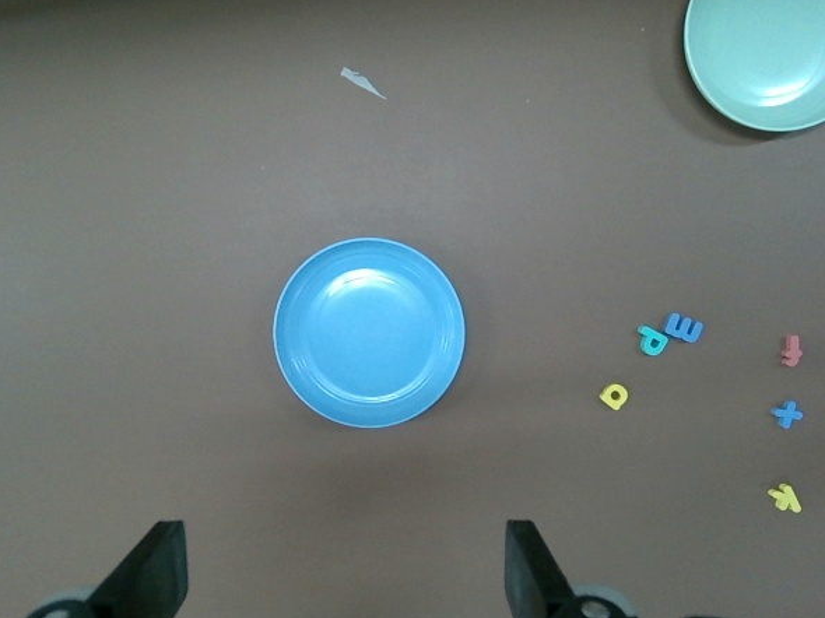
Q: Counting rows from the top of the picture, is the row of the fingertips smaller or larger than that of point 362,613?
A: Smaller
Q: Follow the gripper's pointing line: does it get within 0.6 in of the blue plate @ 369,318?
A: No
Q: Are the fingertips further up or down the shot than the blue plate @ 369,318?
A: Down
